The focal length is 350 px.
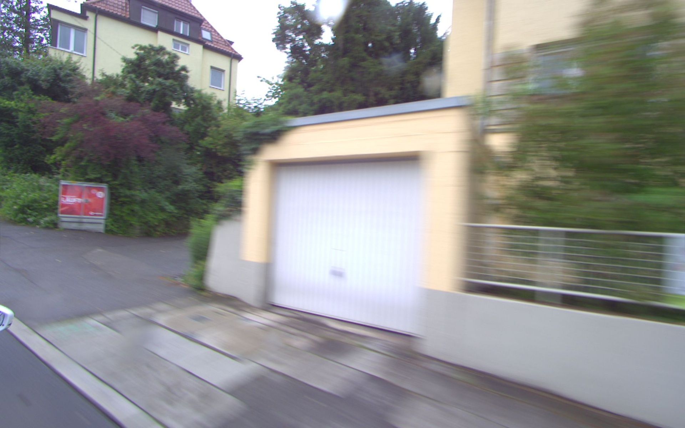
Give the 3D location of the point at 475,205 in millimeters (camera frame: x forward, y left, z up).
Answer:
(4484, -1675, 219)

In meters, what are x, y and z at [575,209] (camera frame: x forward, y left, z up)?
(3.72, -2.45, 0.15)

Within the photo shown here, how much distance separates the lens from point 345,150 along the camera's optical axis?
14.4 feet

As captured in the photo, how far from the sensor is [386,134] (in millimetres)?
4107

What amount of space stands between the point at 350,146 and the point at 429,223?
136 cm

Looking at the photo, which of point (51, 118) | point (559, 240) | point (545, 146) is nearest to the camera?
point (559, 240)

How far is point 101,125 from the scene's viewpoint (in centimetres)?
934

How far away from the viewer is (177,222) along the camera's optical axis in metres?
13.0

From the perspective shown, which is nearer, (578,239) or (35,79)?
(578,239)

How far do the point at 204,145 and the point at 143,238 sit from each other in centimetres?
579

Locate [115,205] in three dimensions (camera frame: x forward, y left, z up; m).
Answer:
(10.66, 6.93, 0.53)

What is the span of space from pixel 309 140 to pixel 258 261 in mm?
1814

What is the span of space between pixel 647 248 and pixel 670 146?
1.02m

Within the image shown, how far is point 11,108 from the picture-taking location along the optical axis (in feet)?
38.2

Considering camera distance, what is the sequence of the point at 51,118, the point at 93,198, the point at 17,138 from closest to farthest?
the point at 93,198, the point at 17,138, the point at 51,118

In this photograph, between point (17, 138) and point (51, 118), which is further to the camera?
point (51, 118)

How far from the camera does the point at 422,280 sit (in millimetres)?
4070

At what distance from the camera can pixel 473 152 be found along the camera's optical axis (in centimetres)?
390

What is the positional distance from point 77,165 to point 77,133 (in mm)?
918

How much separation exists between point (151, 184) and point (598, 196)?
44.5 ft

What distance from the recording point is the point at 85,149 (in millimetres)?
9325

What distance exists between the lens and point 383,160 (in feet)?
14.1

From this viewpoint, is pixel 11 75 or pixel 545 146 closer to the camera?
pixel 545 146
